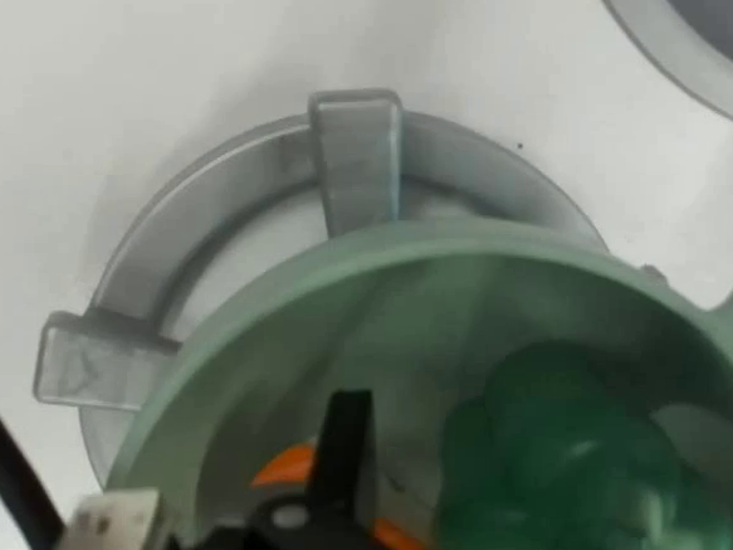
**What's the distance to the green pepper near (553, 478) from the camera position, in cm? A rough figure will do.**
15 centimetres

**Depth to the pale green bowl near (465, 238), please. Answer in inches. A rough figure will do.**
5 inches

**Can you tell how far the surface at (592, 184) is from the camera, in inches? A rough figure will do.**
8 inches

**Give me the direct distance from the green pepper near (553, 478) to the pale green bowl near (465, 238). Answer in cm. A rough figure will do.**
4 centimetres

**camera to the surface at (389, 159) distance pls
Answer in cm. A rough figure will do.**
18 centimetres

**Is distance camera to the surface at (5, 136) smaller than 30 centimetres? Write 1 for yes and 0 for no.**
1

